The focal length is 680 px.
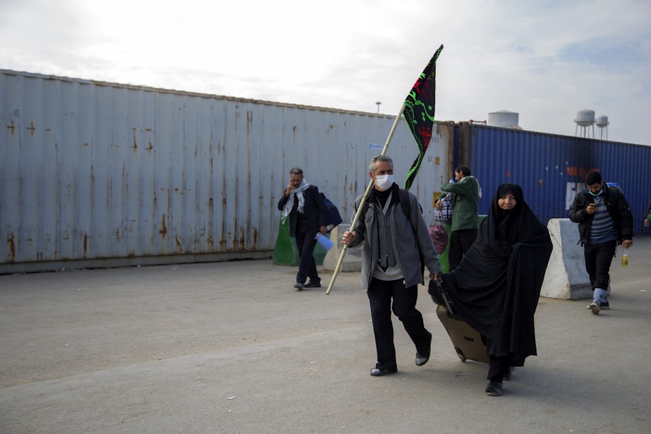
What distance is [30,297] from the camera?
9055 mm

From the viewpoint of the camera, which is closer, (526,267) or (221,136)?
(526,267)

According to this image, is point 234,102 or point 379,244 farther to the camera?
point 234,102

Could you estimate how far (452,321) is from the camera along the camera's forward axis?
5.34 metres

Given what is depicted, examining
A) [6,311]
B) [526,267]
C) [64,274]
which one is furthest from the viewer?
[64,274]

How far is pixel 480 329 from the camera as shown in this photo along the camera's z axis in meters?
5.00

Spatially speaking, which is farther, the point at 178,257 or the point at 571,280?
the point at 178,257

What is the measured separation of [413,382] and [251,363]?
1.36 metres

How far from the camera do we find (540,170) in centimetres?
2066

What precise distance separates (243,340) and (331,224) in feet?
12.4

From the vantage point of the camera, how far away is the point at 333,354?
234 inches

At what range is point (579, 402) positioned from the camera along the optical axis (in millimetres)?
4664

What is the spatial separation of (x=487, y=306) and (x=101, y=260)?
8841 mm

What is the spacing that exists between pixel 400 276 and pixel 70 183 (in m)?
8.18

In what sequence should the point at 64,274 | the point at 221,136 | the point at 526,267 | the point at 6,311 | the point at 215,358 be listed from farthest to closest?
the point at 221,136 > the point at 64,274 > the point at 6,311 > the point at 215,358 > the point at 526,267

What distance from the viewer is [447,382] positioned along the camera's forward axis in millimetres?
5125

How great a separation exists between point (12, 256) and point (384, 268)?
8047 mm

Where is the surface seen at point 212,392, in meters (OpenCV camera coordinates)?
(-0.79, 1.22, 4.78)

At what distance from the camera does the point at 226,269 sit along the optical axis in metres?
12.6

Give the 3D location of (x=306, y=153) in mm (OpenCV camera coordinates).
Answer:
(-403, -1370, 14859)

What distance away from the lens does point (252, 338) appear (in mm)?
6723

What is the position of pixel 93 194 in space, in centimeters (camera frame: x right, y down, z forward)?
(-404, -39, 1191)

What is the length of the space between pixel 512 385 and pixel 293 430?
6.26ft
